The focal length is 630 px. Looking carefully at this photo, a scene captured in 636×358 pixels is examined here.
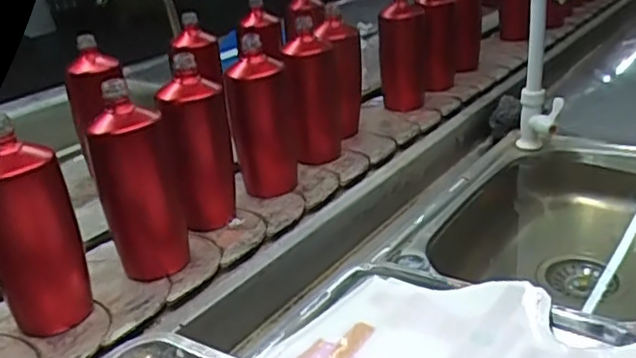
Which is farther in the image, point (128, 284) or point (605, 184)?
point (605, 184)

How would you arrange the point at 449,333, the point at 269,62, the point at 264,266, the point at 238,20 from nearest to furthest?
the point at 449,333, the point at 264,266, the point at 269,62, the point at 238,20

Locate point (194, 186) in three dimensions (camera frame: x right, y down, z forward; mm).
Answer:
(-152, 9, 773)

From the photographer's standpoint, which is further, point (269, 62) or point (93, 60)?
point (93, 60)

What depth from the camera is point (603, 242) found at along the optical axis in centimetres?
89.1

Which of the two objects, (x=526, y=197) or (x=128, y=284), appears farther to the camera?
(x=526, y=197)

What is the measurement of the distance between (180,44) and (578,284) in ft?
2.496

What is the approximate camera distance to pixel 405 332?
56.9 cm

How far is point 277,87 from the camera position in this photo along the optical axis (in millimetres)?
871

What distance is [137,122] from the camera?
0.668 metres

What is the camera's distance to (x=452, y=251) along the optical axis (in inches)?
44.84

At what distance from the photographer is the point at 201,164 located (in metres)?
0.774

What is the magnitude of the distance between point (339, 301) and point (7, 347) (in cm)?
32.2

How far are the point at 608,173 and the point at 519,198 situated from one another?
137 mm

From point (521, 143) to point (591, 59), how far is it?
0.801 m

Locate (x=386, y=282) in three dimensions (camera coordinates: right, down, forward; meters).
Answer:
(0.071, 0.106, 0.648)

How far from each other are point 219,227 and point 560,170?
1.750ft

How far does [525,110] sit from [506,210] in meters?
0.178

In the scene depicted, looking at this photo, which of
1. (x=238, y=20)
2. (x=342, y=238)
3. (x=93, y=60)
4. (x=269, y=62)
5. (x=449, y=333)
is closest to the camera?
(x=449, y=333)

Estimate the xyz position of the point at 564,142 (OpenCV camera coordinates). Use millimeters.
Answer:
(386, -58, 983)

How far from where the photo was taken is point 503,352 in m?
0.525

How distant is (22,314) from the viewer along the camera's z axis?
2.003 feet

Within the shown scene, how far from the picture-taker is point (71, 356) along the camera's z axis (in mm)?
562
